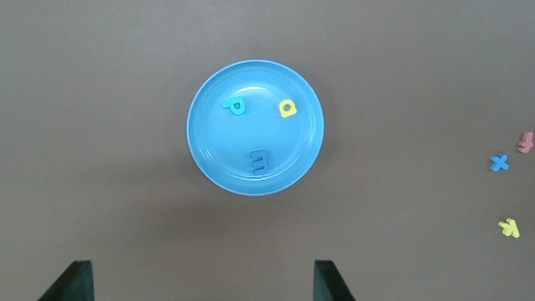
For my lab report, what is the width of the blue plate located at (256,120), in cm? roughly 19.6 centimetres
